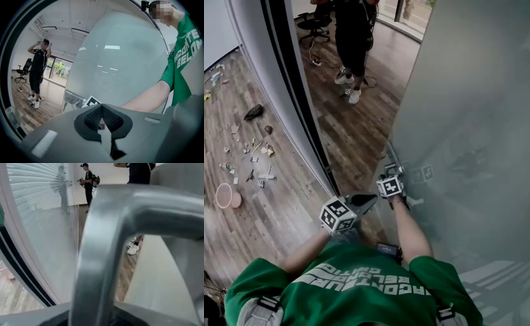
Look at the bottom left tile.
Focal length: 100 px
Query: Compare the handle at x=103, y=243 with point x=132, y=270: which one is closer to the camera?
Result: the handle at x=103, y=243
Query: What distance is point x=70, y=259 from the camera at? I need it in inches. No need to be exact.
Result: 46 inches
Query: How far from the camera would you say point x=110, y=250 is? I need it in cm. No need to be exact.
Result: 6 centimetres
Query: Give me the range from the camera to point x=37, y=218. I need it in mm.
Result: 384 millimetres
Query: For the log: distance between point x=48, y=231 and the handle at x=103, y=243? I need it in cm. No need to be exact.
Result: 56 centimetres
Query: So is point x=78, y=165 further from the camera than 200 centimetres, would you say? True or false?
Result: true
